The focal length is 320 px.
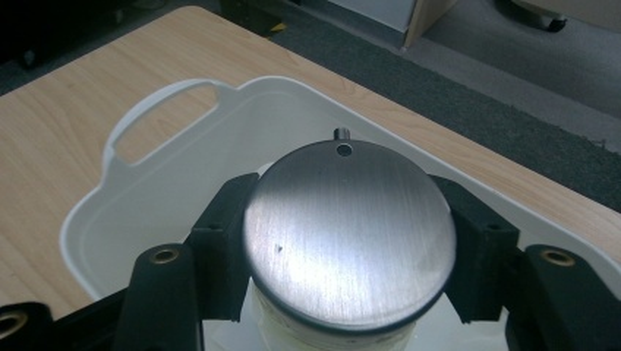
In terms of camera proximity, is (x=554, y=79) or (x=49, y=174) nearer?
(x=49, y=174)

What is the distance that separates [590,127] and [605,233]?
127.8 centimetres

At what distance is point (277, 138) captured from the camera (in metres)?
0.277

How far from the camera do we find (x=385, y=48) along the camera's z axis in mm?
1469

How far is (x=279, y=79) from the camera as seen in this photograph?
0.235m

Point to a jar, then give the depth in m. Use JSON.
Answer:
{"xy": [330, 332], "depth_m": 0.053}

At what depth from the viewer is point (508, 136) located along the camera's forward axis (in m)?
1.187

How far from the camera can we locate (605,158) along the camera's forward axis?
1.141m

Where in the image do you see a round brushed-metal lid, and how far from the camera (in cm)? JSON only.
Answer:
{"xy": [349, 234], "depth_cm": 6.2}

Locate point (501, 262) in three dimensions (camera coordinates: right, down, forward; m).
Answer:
(0.041, 0.019, 0.068)

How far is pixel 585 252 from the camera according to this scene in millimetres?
168

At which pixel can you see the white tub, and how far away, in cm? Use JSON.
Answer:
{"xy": [176, 182], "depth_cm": 21.9}

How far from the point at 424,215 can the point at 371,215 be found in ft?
0.035

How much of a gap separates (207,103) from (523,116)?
132.2 cm

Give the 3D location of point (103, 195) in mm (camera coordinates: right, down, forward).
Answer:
(-115, 11, 177)

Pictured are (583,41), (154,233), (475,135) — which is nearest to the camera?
(154,233)

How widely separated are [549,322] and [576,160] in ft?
4.668

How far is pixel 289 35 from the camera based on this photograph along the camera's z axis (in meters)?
1.516

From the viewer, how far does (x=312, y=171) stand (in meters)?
0.070

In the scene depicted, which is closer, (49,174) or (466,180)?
(466,180)
